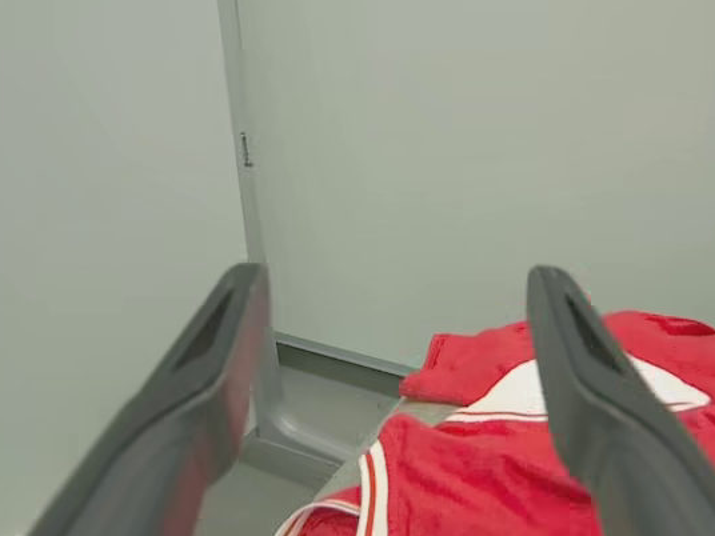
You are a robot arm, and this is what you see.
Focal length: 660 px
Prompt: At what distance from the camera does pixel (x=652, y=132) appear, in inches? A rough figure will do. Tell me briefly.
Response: The depth of pixel (x=652, y=132) is 28in.

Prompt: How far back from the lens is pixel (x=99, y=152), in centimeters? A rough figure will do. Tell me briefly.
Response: From where the picture was taken, pixel (x=99, y=152) is about 59cm away.

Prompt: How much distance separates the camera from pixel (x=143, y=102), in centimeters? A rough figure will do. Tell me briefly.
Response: Pixel (x=143, y=102) appears at a camera distance of 61cm.

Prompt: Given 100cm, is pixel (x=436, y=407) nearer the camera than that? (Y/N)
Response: Y.

